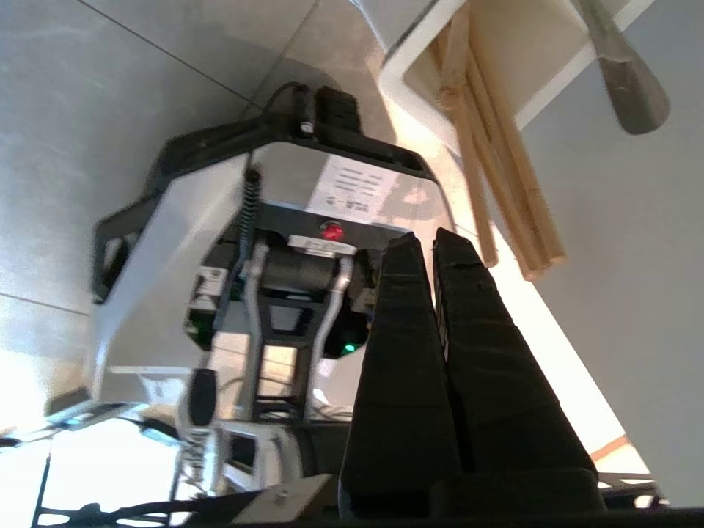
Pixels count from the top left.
**Question:** closer to camera: the surface at x=64, y=230 or the surface at x=328, y=39?
**Answer:** The surface at x=328, y=39

**Question:** closer to camera: the surface at x=549, y=56 or the surface at x=128, y=95?
**Answer:** The surface at x=549, y=56

**Question:** closer to camera: the surface at x=117, y=245 or the surface at x=301, y=319?
**Answer:** The surface at x=117, y=245

**Question:** Checking: how far is the surface at x=117, y=245 from the surface at x=301, y=319? [centimeters]
**Answer:** Approx. 30.7 cm

**Question:** What's the distance to the surface at x=106, y=395 from the camera position? [centimeters]
**Answer:** Approx. 86.3 cm

